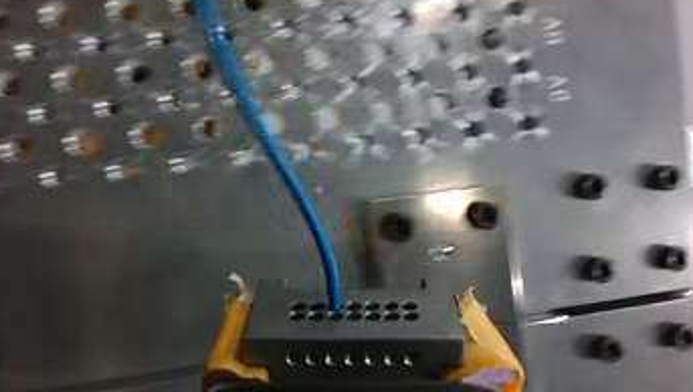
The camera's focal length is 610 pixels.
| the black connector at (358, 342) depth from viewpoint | 0.111m |
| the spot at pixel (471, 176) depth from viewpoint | 0.216m |
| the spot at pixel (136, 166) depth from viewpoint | 0.198m |
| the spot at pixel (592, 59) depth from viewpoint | 0.222m |
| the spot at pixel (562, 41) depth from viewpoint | 0.220m |
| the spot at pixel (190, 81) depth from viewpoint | 0.201m |
